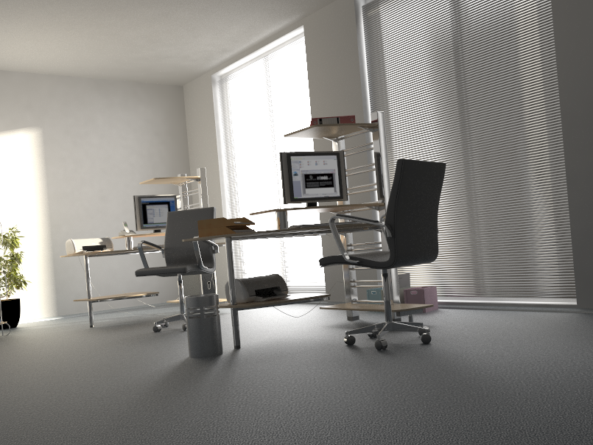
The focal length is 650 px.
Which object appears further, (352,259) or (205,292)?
(205,292)

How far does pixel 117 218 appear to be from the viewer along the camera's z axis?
27.7 ft

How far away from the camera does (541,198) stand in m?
4.81

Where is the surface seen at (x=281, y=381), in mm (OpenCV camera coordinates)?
(-68, 736, 3004)

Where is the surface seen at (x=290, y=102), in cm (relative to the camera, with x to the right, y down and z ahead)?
(-7, -133, 731)

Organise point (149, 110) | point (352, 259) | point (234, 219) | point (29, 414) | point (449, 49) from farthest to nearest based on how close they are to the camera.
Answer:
point (149, 110), point (449, 49), point (234, 219), point (352, 259), point (29, 414)

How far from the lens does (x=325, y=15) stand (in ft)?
21.7

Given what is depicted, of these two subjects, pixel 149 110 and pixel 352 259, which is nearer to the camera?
pixel 352 259

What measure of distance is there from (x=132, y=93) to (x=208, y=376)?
6.21m

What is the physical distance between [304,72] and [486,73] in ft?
8.34

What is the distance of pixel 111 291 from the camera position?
27.3 ft

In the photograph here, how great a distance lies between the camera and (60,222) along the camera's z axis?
8.02 metres

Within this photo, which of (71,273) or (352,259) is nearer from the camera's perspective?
(352,259)

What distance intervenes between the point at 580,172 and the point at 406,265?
1.62 meters

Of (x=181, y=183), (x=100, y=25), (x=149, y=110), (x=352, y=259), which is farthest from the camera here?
(x=149, y=110)

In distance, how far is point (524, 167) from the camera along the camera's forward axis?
4.92 m

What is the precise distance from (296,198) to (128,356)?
159 centimetres

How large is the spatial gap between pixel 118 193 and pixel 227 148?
1527mm

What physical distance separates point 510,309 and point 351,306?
3.99 ft

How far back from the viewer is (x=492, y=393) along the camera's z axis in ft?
8.05

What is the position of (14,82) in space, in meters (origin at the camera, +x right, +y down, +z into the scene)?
(-3.36, -1.67, 7.84)

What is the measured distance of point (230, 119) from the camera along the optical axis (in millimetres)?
8350

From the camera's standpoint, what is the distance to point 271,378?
3.09m
